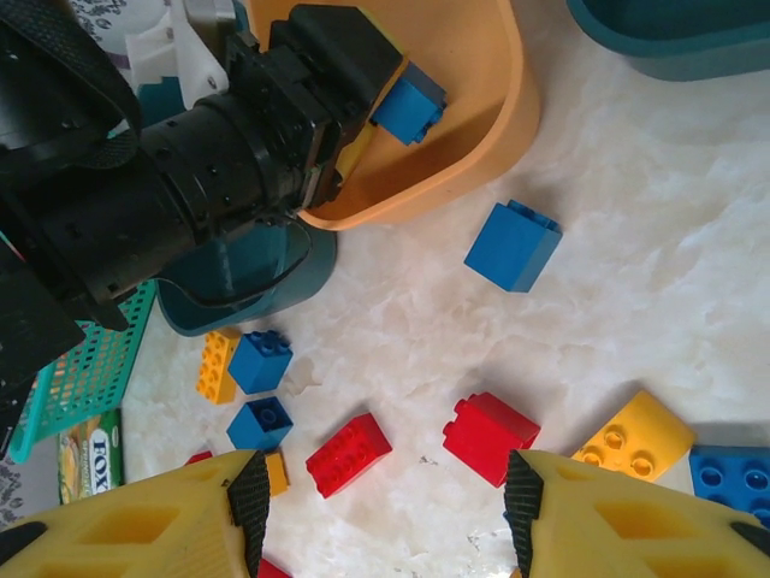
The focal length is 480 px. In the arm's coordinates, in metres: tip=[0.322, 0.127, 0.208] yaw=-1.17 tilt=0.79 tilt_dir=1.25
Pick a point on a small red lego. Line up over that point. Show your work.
Small red lego: at (359, 444)
Where the gripper would land: (611, 371)
Gap right in the picture ≈ -0.157 m
Gap up in the picture ≈ -0.057 m
Picture right, in the arm's axes = (cos(yaw), sin(yaw)) = (cos(-1.17), sin(-1.17)) = (0.390, -0.921)
Picture up, in the arm's axes = (-sin(yaw), cos(yaw)) = (0.921, 0.390)
Move = gap right × picture right + gap up × picture up = -0.157 × (0.390, -0.921) + (-0.057) × (0.921, 0.390) = (-0.114, 0.122) m
Goal = tip + move = (0.322, 0.127) + (-0.114, 0.122) = (0.208, 0.249) m
Length of the move = √((-0.114)² + 0.122²) = 0.167 m
Lined up already (within 0.02 m)? 0.167 ≥ 0.02, so no
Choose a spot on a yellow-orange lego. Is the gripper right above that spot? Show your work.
Yellow-orange lego: at (645, 438)
Where the gripper would land: (611, 371)
Gap right in the picture ≈ 0.018 m
Gap up in the picture ≈ -0.028 m
Picture right, in the arm's axes = (cos(yaw), sin(yaw)) = (cos(-1.17), sin(-1.17)) = (0.390, -0.921)
Picture up, in the arm's axes = (-sin(yaw), cos(yaw)) = (0.921, 0.390)
Move = gap right × picture right + gap up × picture up = 0.018 × (0.390, -0.921) + (-0.028) × (0.921, 0.390) = (-0.019, -0.027) m
Goal = tip + move = (0.322, 0.127) + (-0.019, -0.027) = (0.303, 0.100) m
Length of the move = √((-0.019)² + (-0.027)²) = 0.033 m
Lined up (within 0.02 m)? 0.033 ≥ 0.02, so no
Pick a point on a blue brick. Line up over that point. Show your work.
Blue brick: at (517, 241)
Where the gripper would land: (611, 371)
Gap right in the picture ≈ -0.037 m
Gap up in the picture ≈ 0.069 m
Picture right, in the arm's axes = (cos(yaw), sin(yaw)) = (cos(-1.17), sin(-1.17)) = (0.390, -0.921)
Picture up, in the arm's axes = (-sin(yaw), cos(yaw)) = (0.921, 0.390)
Move = gap right × picture right + gap up × picture up = -0.037 × (0.390, -0.921) + 0.069 × (0.921, 0.390) = (0.049, 0.061) m
Goal = tip + move = (0.322, 0.127) + (0.049, 0.061) = (0.371, 0.188) m
Length of the move = √(0.049² + 0.061²) = 0.078 m
Lined up already (within 0.02 m)? 0.078 ≥ 0.02, so no
